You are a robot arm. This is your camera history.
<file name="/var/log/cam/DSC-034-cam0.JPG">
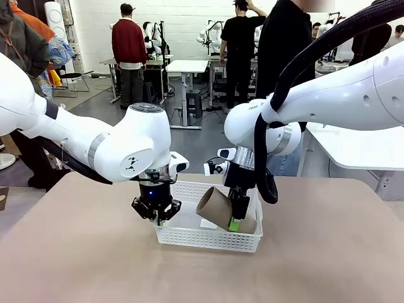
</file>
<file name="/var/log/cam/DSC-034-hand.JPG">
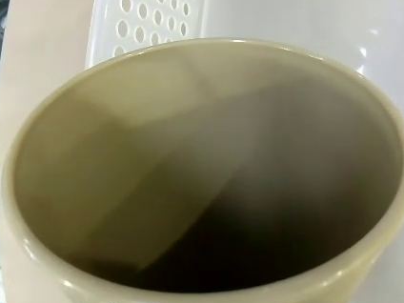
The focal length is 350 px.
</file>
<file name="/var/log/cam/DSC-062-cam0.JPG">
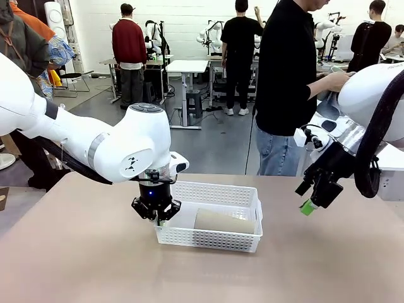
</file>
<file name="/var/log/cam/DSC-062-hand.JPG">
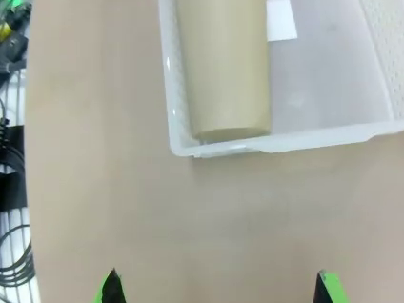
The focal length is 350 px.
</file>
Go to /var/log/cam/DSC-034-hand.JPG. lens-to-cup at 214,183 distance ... 5 in.
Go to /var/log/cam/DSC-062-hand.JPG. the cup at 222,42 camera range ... 10 in.
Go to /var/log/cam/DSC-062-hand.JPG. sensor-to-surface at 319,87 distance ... 12 in.
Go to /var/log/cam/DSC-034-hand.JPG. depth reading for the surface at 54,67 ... 10 in.
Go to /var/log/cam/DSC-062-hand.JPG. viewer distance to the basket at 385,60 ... 12 in.
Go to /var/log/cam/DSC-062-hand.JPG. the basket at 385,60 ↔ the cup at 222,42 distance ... 7 in.
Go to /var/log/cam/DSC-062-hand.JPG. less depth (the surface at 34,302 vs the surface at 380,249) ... The surface at 380,249.
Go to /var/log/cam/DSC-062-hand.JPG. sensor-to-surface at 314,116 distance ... 12 in.
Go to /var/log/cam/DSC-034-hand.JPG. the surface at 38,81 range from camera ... 10 in.
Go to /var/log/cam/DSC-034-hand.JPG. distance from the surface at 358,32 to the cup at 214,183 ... 5 in.
